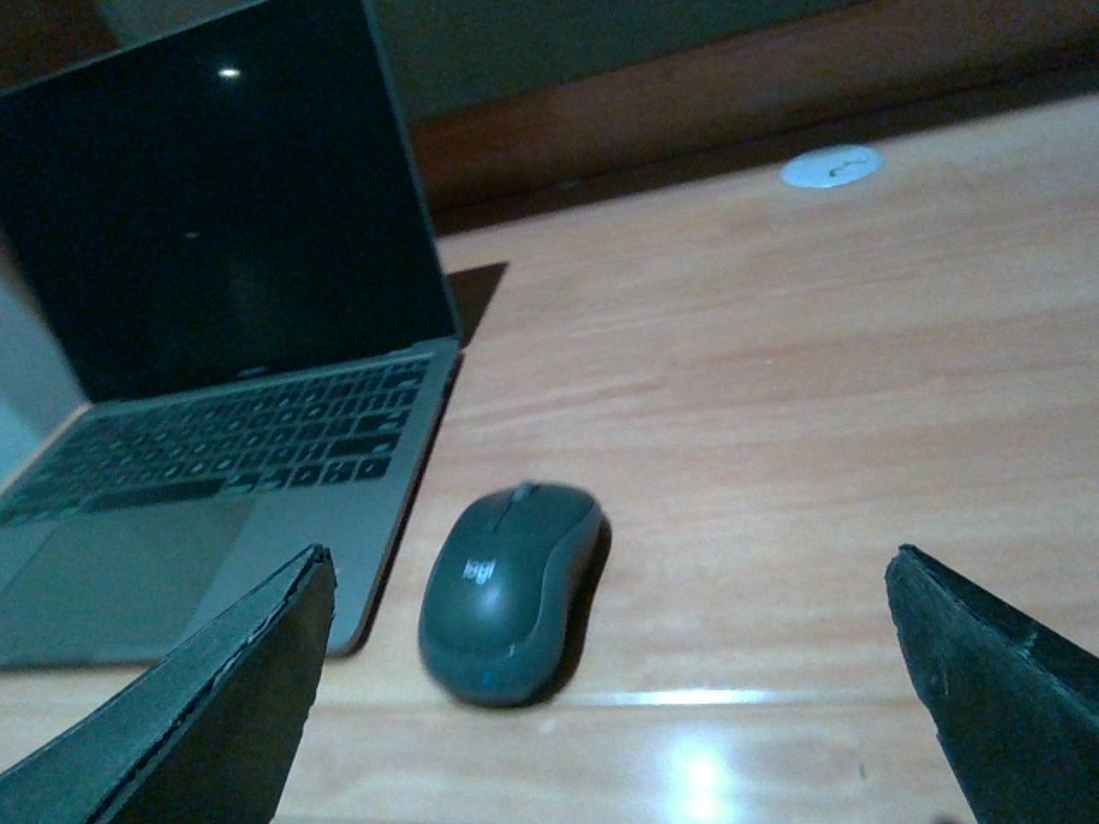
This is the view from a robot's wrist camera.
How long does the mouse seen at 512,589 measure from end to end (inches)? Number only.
3.3

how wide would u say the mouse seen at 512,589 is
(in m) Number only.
0.051

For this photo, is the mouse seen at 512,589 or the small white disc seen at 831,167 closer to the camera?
mouse

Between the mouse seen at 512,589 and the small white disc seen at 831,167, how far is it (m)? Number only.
0.400

